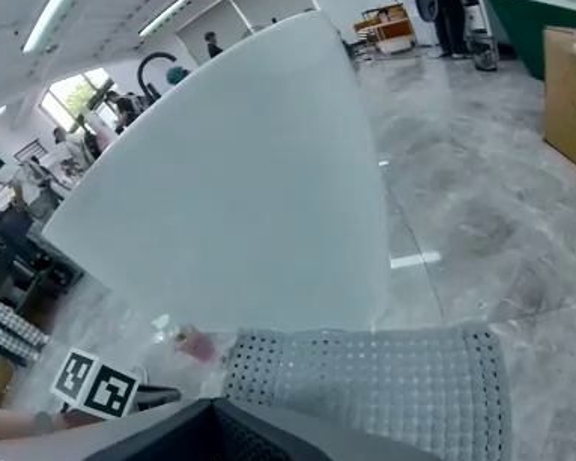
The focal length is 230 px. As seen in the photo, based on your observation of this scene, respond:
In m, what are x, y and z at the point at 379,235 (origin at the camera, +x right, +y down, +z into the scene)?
(0.150, 0.005, 0.385)

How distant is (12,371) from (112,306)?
6.550ft

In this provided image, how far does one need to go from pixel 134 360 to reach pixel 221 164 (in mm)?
854

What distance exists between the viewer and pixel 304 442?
58mm

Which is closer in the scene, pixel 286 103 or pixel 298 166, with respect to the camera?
pixel 286 103

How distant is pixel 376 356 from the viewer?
18.09 inches

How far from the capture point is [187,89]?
226 millimetres

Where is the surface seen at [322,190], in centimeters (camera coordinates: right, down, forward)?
(4.5, -5.2, 31.2)

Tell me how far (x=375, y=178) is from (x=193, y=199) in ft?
0.830

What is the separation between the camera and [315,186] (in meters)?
0.309

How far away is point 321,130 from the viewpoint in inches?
10.45

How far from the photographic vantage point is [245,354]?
1.717ft

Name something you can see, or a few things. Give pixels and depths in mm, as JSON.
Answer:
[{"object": "bath mat", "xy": [387, 383], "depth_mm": 408}]

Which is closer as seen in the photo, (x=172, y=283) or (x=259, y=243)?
(x=259, y=243)

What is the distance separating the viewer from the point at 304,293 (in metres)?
0.450

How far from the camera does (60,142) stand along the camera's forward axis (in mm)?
2121

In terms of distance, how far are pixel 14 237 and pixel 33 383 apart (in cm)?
203.2

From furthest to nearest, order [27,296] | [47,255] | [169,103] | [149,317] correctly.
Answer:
[47,255]
[27,296]
[149,317]
[169,103]
